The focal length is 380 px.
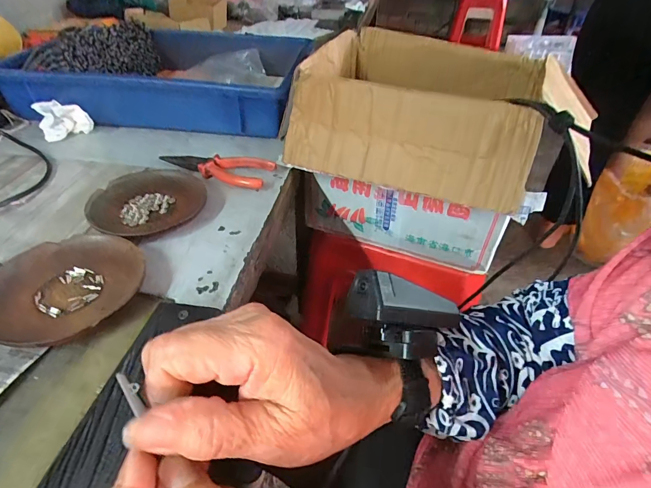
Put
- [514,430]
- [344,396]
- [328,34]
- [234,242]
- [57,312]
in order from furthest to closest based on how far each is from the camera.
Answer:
[328,34] > [234,242] > [57,312] > [514,430] > [344,396]

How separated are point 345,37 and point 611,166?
1076mm

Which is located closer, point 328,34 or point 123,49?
point 123,49

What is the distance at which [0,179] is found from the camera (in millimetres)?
438

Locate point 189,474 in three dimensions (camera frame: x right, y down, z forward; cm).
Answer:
(-5.1, 8.6, 14.1)

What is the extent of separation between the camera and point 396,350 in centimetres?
20.4

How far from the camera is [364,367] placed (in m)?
0.20

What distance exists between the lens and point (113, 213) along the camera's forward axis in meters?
0.38

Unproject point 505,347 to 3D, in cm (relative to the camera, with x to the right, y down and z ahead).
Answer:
(12.9, 7.4, 26.9)

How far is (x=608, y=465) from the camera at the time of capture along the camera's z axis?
0.16m

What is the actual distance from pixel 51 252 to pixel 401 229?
40.0 cm

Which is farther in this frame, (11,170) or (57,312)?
(11,170)

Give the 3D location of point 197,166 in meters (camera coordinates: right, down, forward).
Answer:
(-0.156, -0.093, 0.456)

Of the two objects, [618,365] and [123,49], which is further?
[123,49]

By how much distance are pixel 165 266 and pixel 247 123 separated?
26.6 centimetres

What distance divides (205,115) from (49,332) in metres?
0.35

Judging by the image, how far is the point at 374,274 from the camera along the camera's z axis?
0.21m

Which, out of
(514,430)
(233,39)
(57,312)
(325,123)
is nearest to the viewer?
(514,430)

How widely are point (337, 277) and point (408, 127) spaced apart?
274 millimetres

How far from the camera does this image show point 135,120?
21.53 inches

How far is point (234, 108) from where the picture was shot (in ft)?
1.65

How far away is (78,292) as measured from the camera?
30.2 cm

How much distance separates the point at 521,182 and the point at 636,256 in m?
0.18
